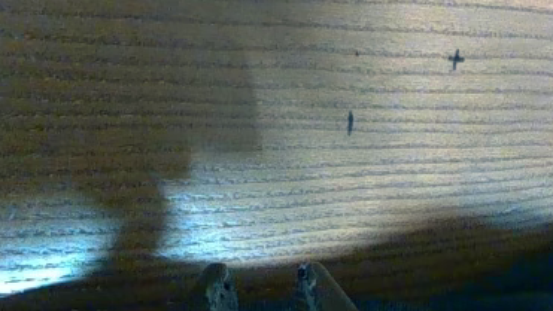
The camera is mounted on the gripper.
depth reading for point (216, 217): 12.3cm
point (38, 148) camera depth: 10.2cm
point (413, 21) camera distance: 13.2cm
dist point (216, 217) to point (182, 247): 1.1cm
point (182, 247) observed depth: 12.2cm
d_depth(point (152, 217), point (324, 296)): 4.1cm
